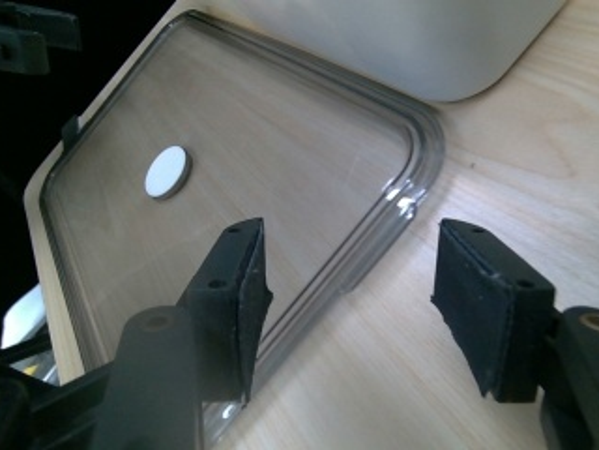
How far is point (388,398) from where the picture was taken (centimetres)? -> The camera is 13.5 centimetres from point (388,398).
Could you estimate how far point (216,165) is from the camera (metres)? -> Roughly 0.237 metres from the viewpoint.
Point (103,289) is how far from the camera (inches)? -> Approximately 9.7 inches.
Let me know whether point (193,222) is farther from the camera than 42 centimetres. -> no
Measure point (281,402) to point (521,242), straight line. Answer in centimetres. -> The distance is about 10.4 centimetres.
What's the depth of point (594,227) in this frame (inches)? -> The camera is 4.8 inches from point (594,227).
